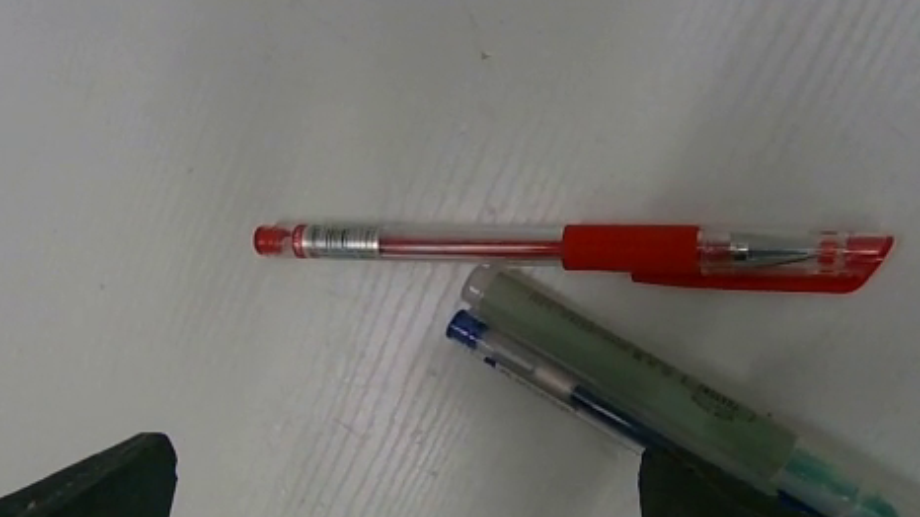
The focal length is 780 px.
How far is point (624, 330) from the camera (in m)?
0.18
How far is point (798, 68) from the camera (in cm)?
15.7
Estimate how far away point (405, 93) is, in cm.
18.9
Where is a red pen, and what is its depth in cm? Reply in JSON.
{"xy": [682, 255], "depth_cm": 16.5}
